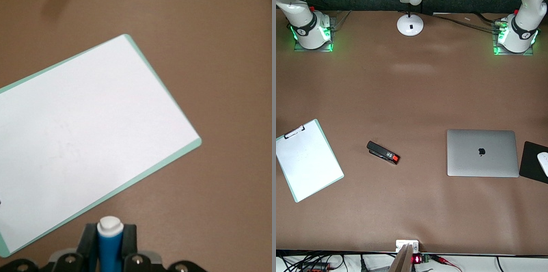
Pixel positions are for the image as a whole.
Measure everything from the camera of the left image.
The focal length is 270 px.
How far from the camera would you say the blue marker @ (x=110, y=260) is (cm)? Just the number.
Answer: 14.7
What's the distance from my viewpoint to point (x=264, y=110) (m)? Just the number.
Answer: 0.420
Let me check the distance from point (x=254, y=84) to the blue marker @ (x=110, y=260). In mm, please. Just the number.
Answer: 387
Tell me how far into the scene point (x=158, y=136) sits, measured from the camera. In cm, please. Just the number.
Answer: 38.7
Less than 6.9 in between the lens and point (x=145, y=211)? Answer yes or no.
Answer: no
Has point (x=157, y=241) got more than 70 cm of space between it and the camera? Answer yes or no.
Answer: no
